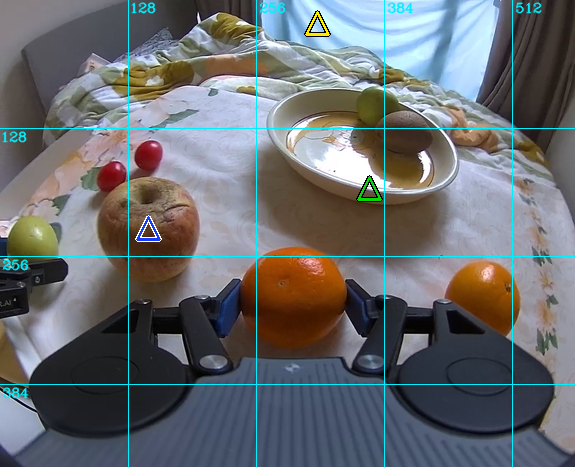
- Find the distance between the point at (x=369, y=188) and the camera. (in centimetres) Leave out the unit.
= 18.1
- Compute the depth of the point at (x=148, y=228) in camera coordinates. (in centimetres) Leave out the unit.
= 12.8
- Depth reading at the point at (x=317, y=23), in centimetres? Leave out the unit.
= 119.1
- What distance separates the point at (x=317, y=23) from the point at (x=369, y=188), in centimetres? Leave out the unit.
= 147.8
